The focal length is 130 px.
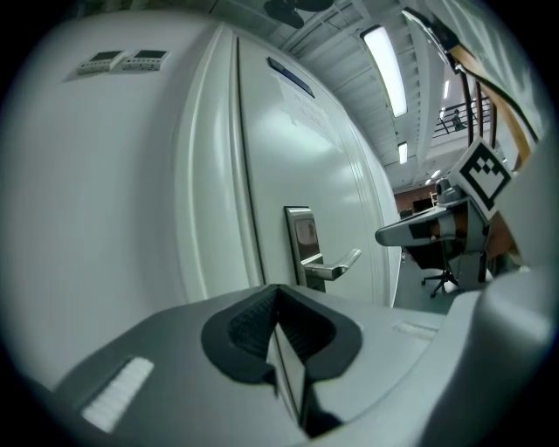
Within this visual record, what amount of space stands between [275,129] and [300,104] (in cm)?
25.7

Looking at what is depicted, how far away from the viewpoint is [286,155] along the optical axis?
25.9 cm

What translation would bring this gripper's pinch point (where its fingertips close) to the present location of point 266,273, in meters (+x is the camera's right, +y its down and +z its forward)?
(-0.024, 0.021, 0.075)

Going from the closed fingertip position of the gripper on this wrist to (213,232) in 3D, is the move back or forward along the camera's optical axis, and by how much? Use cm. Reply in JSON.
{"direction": "forward", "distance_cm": 2.9}

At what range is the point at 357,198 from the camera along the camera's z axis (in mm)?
506

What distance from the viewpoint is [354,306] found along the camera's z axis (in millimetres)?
65

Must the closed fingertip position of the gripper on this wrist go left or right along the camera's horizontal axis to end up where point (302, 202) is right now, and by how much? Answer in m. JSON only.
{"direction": "right", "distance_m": 0.042}

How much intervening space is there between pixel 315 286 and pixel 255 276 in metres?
0.12

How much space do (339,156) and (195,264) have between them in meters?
0.57

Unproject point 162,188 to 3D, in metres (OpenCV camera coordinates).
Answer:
(-0.129, -0.038, 0.117)

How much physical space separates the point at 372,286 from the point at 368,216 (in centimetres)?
33.6

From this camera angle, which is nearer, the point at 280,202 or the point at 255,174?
the point at 255,174

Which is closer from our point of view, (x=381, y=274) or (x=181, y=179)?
(x=181, y=179)

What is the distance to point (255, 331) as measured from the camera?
0.241 feet

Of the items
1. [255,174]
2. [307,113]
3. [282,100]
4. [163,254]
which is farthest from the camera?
[307,113]

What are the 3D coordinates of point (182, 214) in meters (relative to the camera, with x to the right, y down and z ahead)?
(-0.095, -0.008, 0.116)

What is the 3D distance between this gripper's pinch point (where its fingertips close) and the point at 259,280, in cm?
7.9

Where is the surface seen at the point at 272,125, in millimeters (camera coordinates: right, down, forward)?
(-10, -213, 251)

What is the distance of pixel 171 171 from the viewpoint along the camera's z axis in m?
0.12

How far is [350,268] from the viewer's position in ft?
1.17

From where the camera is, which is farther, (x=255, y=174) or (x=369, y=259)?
(x=369, y=259)

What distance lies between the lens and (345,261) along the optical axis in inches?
8.40

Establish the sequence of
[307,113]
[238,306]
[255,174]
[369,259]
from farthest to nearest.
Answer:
[369,259]
[307,113]
[255,174]
[238,306]

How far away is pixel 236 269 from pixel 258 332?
0.09 metres

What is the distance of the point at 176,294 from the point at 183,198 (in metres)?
0.10

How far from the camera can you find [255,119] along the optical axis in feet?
0.73

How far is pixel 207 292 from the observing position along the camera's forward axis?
11.8 cm
